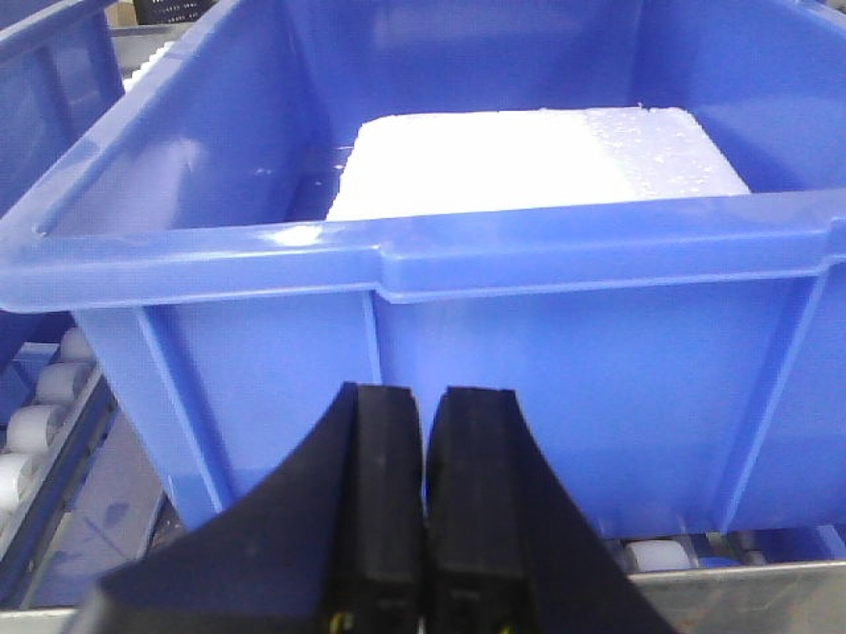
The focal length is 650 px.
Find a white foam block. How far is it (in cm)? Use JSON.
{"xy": [529, 159], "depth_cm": 43.2}
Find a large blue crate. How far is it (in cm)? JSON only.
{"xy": [529, 332], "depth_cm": 21.2}
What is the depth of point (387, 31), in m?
0.578
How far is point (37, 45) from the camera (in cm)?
44.0
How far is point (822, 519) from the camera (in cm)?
28.3
